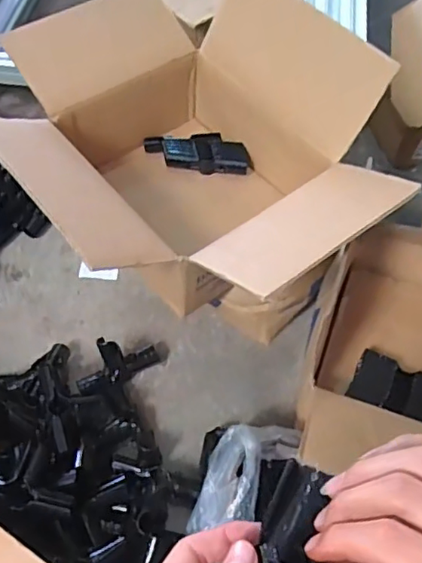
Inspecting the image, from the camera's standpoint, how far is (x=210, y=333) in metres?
0.94

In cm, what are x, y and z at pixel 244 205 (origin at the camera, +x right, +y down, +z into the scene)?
(5.5, -12.3, 97.2)

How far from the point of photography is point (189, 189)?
3.216 ft

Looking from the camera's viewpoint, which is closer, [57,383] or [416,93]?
[57,383]

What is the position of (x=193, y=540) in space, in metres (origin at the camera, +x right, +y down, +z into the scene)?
(-0.010, 0.142, 0.304)

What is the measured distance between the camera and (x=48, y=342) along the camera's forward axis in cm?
92.1

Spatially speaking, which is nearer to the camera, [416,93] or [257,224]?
[257,224]

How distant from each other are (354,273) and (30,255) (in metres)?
0.56

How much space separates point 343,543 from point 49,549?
468mm

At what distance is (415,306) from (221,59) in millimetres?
476

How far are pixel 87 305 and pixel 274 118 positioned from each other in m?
0.42

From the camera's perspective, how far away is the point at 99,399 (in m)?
0.81

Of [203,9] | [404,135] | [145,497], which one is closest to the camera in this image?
[145,497]

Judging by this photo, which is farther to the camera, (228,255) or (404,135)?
(404,135)

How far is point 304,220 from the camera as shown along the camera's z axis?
0.73m

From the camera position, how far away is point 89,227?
2.157 feet

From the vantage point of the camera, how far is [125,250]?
0.65 m

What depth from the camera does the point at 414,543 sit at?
0.24 meters

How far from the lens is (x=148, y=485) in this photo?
0.75 meters

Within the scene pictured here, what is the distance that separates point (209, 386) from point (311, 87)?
44.3cm

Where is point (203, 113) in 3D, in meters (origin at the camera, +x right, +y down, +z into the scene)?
(-0.014, -0.281, 1.017)

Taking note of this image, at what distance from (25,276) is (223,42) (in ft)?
1.62

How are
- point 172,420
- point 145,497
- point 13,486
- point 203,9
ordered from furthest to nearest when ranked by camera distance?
point 203,9
point 172,420
point 145,497
point 13,486
